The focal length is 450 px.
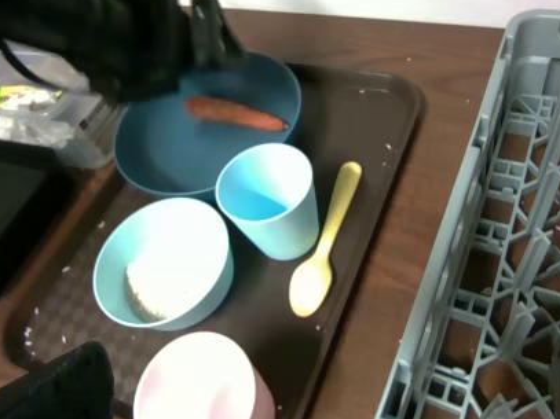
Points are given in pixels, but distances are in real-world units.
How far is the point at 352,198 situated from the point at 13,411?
1.205 feet

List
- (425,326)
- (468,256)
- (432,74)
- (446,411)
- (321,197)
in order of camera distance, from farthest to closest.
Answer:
(432,74) > (321,197) > (468,256) > (446,411) > (425,326)

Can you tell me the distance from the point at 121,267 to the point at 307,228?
173 mm

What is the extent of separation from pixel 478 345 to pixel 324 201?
0.19 metres

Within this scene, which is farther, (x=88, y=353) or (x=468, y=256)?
(x=468, y=256)

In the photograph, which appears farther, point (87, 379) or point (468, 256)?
point (468, 256)

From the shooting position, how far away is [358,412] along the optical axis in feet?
1.04

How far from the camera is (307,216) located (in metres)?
0.36

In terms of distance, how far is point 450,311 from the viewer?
0.32 metres

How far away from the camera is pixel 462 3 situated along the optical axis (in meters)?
0.50

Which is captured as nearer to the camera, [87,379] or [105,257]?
[87,379]

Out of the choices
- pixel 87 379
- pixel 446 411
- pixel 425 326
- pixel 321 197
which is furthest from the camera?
pixel 321 197

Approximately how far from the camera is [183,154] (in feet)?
1.67

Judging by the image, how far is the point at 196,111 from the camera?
51.7cm

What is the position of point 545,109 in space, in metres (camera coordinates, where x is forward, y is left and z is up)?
(0.399, -0.251, 0.095)

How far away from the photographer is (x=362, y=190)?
42.1 centimetres

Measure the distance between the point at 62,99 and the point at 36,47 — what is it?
0.18 meters

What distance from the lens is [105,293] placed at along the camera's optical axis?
38.8 centimetres

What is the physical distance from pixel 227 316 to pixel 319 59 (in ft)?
1.10

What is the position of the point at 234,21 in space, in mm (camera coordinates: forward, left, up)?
(647, 63, 269)

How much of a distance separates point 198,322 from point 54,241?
0.684 ft

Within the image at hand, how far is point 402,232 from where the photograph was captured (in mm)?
387

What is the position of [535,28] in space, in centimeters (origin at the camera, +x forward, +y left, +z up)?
(36.2, -21.9, 15.5)
